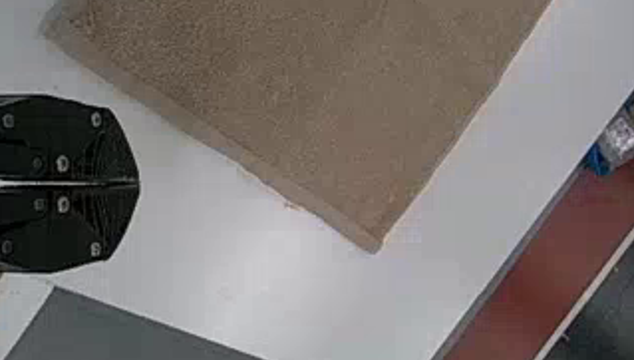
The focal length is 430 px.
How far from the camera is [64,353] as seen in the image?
113.0 centimetres

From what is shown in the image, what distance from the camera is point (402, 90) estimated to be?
0.378 meters

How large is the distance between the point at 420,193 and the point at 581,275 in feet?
8.700

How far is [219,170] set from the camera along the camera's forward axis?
330 millimetres

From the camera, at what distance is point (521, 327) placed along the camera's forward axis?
2.482m

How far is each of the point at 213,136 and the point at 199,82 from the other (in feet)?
0.132

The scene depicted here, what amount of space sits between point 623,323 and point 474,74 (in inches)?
143.15

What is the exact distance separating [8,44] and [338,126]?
0.235 m

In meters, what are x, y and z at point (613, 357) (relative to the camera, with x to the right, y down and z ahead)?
(2.195, 1.319, 3.373)

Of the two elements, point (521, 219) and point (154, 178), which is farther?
point (521, 219)

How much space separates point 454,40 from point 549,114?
189mm

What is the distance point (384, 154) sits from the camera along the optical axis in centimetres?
39.5

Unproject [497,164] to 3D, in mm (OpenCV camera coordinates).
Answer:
(197, -17, 489)

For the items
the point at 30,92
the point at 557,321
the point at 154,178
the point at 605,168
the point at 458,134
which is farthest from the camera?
the point at 557,321

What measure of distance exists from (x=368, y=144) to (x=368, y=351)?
0.252 meters

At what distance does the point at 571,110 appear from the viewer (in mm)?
520

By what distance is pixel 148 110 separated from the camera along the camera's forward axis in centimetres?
28.6

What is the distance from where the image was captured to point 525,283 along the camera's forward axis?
2.324m

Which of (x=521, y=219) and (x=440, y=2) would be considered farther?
(x=521, y=219)

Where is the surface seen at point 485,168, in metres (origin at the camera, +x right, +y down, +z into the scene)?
(0.181, -0.013, 0.482)

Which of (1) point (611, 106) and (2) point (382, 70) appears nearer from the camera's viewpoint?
(2) point (382, 70)

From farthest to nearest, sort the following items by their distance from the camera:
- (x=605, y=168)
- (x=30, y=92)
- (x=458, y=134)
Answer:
(x=605, y=168), (x=458, y=134), (x=30, y=92)

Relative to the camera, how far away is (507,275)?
2199 millimetres
